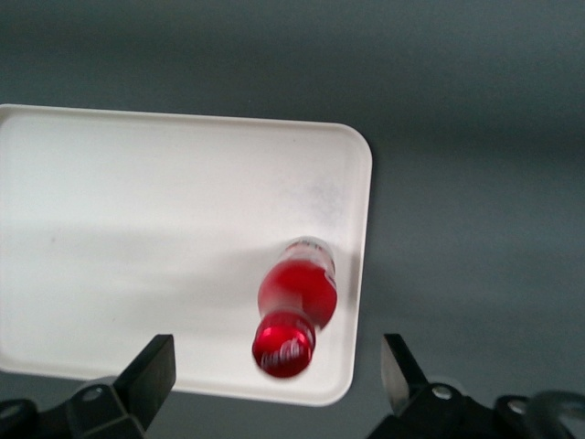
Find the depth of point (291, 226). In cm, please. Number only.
33.1
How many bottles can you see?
There is one bottle.
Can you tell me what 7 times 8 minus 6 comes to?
It comes to 50
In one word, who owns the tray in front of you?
Unknown
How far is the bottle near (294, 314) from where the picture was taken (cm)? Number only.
16.3
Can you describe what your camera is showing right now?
A red bottle is on a white tray on a dark grey surface, with black gripper fingers at the bottom edge of the view.
